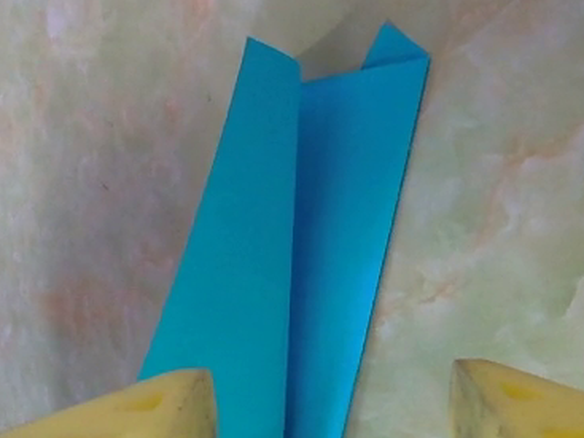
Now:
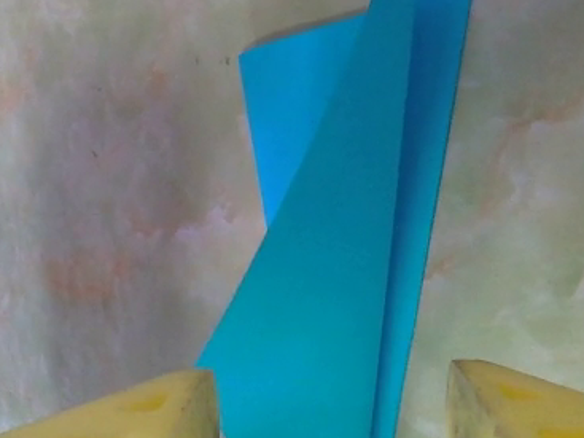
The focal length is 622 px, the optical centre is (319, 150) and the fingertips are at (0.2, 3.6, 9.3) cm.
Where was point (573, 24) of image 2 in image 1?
[560, 73]
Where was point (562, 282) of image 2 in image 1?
[555, 302]
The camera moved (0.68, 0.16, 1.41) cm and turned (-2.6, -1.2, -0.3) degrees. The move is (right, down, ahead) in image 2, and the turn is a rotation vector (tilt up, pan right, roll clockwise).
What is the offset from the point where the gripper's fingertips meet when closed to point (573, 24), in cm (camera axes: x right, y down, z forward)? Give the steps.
Same point in image 1: (560, 73)
Lens distortion: small
Corrected for the turn = (560, 73) rotated by (2.6, 1.2, 0.3) degrees = (577, 45)
Parallax in y = 45 − 24 = 21 px
Pixels from centre = 45 − 150 = -105 px
Depth = (focal length × move down − pixels from centre × move ahead) / parallax = (622 × 0.16 − (-105) × 1.41) / 21 = (99.52 − (-148.05)) / 21 = 247.57 / 21 = 11.8 cm
Right of the camera = (x − centre x) × depth / focal length = (573 − 319) × 11.8 / 622 = 4.8 cm
Down from the camera = (y − centre y) × depth / focal length = (24 − 150) × 11.8 / 622 = -2.4 cm
Offset = (right, down, depth) − fingertips = (4.8, -2.4, 11.8) − (0.2, 3.6, 9.3) = (4.6, -6.0, 2.5) cm
Would the fingertips close on that exact spot? no
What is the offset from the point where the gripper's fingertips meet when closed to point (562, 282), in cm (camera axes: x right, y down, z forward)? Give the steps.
Same point in image 1: (555, 302)
Lens distortion: small
Corrected for the turn = (555, 302) rotated by (2.6, 1.2, 0.3) degrees = (567, 275)
Parallax in y = 275 − 282 = -7 px, too small to triangulate
Estimated depth ≈ 12.9 cm
Right of the camera = (x − centre x) × depth / focal length = (562 − 319) × 12.9 / 622 = 5.0 cm
Down from the camera = (y − centre y) × depth / focal length = (282 − 150) × 12.9 / 622 = 2.7 cm
Offset = (right, down, depth) − fingertips = (5.0, 2.7, 12.9) − (0.2, 3.6, 9.3) = (4.8, -0.9, 3.6) cm
Would the fingertips close on that exact spot? no
